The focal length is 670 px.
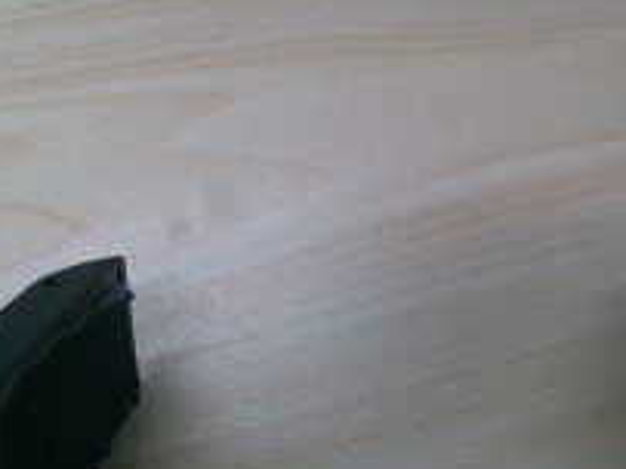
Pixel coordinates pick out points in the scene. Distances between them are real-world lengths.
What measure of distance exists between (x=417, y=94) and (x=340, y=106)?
0.051 ft

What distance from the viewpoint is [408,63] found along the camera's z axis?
138 mm

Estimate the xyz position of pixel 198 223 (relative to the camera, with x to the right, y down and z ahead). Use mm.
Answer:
(-20, -2, 120)

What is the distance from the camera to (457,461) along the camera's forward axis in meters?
0.098

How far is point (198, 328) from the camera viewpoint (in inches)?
4.35

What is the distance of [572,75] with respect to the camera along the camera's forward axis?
5.29 inches

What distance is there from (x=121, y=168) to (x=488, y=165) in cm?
6.8

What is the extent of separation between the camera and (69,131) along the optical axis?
0.132 m

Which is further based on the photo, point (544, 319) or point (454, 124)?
point (454, 124)

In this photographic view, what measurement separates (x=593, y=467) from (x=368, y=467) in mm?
34

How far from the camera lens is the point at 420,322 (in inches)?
4.30

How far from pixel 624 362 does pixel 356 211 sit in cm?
5.1

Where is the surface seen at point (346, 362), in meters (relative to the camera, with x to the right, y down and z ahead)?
(0.006, 0.020, 0.106)

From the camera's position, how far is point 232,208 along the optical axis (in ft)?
0.400

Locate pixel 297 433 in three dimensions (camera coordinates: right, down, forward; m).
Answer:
(-0.002, 0.030, 0.101)

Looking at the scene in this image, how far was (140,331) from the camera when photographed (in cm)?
11.1

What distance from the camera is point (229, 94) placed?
136 millimetres

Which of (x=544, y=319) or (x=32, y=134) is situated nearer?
(x=544, y=319)
